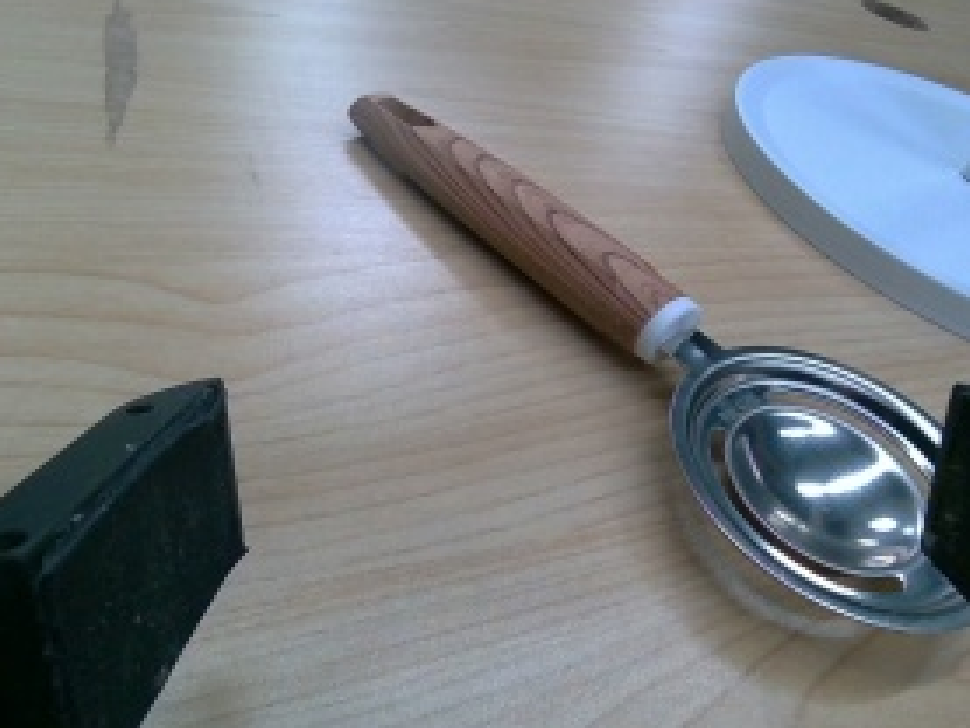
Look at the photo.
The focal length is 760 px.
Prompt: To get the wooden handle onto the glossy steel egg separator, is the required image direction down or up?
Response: Down

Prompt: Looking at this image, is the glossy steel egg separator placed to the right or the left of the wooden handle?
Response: Right

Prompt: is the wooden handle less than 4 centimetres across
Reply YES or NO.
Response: YES

